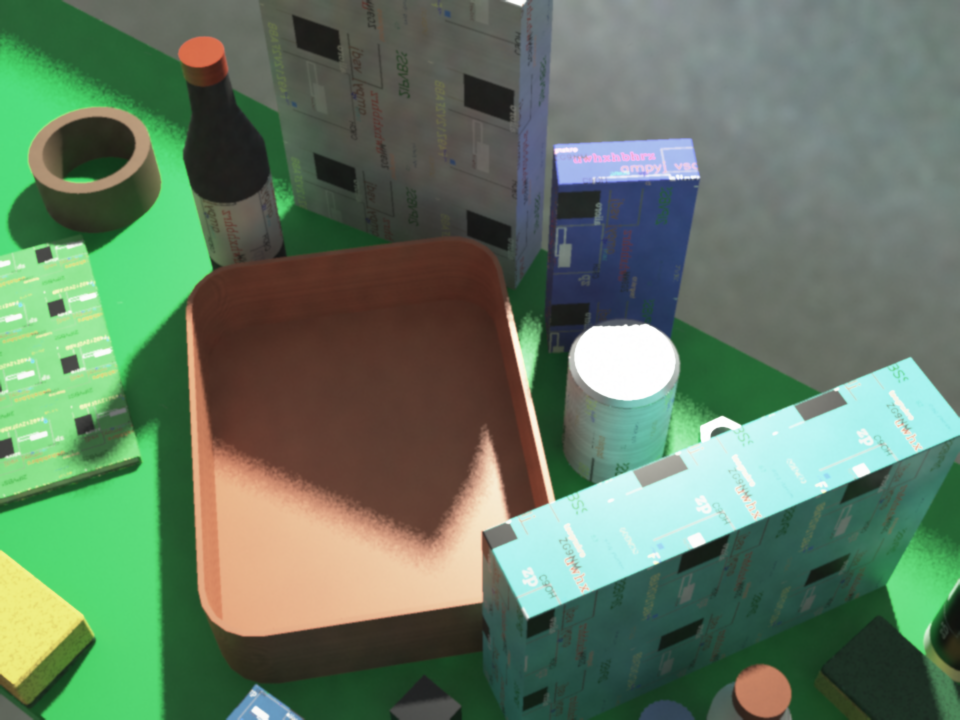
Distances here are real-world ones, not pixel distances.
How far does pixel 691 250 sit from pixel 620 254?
15.11 inches

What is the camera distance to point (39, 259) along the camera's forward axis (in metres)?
1.06

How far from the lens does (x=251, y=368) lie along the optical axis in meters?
1.00

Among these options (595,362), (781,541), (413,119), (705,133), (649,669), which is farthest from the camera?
(705,133)

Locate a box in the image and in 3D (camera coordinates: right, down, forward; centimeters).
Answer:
(710, 547), at (12.4, 10.1, 70.8)

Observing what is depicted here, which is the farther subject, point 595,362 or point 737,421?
point 737,421

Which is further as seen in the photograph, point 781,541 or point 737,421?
point 737,421

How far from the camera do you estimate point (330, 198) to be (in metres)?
1.08

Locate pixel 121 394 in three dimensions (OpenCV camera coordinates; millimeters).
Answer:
(-268, 26, 983)

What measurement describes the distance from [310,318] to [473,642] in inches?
12.09

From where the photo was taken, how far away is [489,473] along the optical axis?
3.114 ft

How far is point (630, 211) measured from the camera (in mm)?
888

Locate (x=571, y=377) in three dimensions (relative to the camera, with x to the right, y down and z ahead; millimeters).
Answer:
(61, 12, 877)

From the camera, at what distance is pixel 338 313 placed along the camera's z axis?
1034 millimetres

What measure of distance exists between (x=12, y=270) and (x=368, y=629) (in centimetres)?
45.6

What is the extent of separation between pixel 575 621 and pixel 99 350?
480 millimetres

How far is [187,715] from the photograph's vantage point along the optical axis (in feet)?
2.78

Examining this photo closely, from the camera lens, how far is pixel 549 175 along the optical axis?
1342mm
